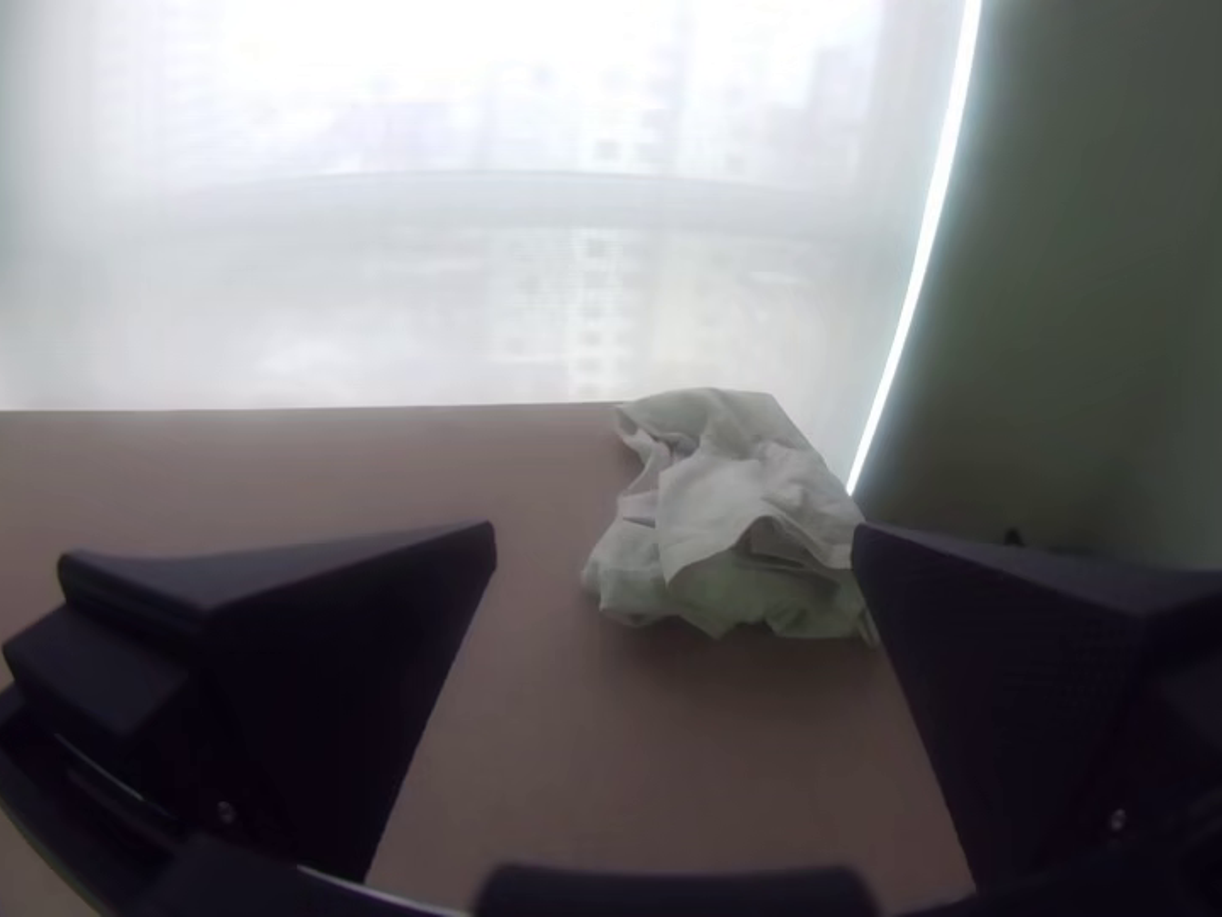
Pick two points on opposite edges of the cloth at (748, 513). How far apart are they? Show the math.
Physical size ~ 16.7 cm
Edge pixels: (618, 507), (861, 520)
Size in the image = sqrt((861 - 618)**2 + (520 - 507)**2) = 243 px
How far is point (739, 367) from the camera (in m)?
0.80
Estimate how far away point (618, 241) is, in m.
0.68
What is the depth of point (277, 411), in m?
0.49
